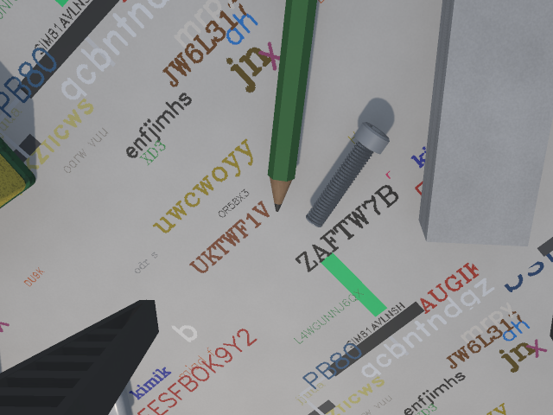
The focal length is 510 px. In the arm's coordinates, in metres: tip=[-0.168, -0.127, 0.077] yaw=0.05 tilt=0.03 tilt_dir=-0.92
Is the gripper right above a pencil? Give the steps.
Pencil: pixel (290, 95)
Going straight down, the gripper lands at: (350, 193)
Gap right in the image: about -0.021 m
Gap up in the image: about 0.040 m
Image right, in the arm's axes = (cos(yaw), sin(yaw)) = (cos(0.05), sin(0.05)) = (0.999, 0.050)
Image up, in the arm's axes = (-sin(yaw), cos(yaw)) = (-0.050, 0.999)
Move = gap right * image right + gap up * image up = -0.021 * (0.999, 0.050) + 0.040 * (-0.050, 0.999) = (-0.023, 0.039) m
New position = tip + move = (-0.168, -0.127) + (-0.023, 0.039) = (-0.191, -0.088) m
Length of the move = sqrt((-0.023)^2 + 0.039^2) = 0.045 m
Lined up (within 0.02 m)? 0.045 >= 0.02, so no
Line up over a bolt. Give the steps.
Bolt: pixel (347, 172)
Going straight down, the gripper lands at: (350, 193)
Gap right in the image: about 0.000 m
Gap up in the image: about 0.011 m
Image right, in the arm's axes = (cos(yaw), sin(yaw)) = (cos(0.05), sin(0.05)) = (0.999, 0.050)
Image up, in the arm's axes = (-sin(yaw), cos(yaw)) = (-0.050, 0.999)
Move = gap right * image right + gap up * image up = 0.000 * (0.999, 0.050) + 0.011 * (-0.050, 0.999) = (-0.001, 0.011) m
New position = tip + move = (-0.168, -0.127) + (-0.001, 0.011) = (-0.169, -0.116) m
Length of the move = sqrt((-0.001)^2 + 0.011^2) = 0.011 m
Lined up before moving (within 0.02 m)? 0.011 < 0.02, so yes
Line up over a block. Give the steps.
Block: pixel (491, 118)
Going straight down, the gripper lands at: (350, 193)
Gap right in the image: about 0.048 m
Gap up in the image: about 0.035 m
Image right, in the arm's axes = (cos(yaw), sin(yaw)) = (cos(0.05), sin(0.05)) = (0.999, 0.050)
Image up, in the arm's axes = (-sin(yaw), cos(yaw)) = (-0.050, 0.999)
Move = gap right * image right + gap up * image up = 0.048 * (0.999, 0.050) + 0.035 * (-0.050, 0.999) = (0.046, 0.037) m
New position = tip + move = (-0.168, -0.127) + (0.046, 0.037) = (-0.122, -0.090) m
Length of the move = sqrt(0.046^2 + 0.037^2) = 0.059 m
Lined up before moving (within 0.02 m)? 0.059 >= 0.02, so no
